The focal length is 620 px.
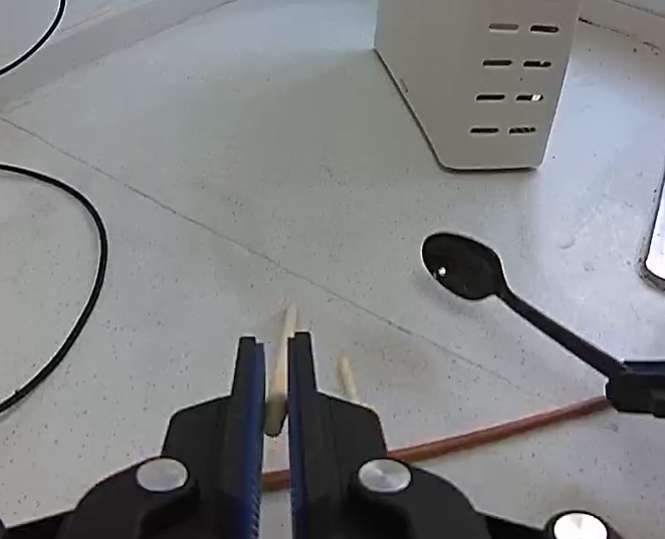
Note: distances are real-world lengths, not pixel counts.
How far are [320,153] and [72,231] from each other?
0.172 m

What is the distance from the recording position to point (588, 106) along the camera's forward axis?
0.495 metres

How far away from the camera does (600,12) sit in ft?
2.139

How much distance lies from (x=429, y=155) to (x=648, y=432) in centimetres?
23.8

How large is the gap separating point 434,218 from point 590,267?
3.93 inches

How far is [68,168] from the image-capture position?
38.6 cm

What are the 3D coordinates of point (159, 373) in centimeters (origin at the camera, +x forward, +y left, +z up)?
(27.6, 7.9, -4.9)

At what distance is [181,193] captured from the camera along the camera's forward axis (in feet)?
1.225

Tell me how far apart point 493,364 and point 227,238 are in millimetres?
162

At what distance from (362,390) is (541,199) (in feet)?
0.644

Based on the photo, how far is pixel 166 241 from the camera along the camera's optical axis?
0.342m

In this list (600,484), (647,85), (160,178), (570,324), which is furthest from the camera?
(647,85)

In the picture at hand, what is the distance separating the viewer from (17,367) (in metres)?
0.269

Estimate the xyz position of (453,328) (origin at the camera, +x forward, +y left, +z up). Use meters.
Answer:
(0.307, -0.061, -0.030)

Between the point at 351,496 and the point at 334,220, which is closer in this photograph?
the point at 351,496

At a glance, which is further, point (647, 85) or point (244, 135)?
point (647, 85)

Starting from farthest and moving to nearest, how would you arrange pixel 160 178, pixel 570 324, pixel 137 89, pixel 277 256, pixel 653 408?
pixel 137 89
pixel 160 178
pixel 277 256
pixel 570 324
pixel 653 408

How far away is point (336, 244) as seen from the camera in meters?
0.349

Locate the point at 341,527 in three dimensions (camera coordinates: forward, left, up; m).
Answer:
(0.074, -0.002, -0.033)

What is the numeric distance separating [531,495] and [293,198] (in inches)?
8.78

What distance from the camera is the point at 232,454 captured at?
3.36 inches

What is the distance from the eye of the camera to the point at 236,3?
0.618 m
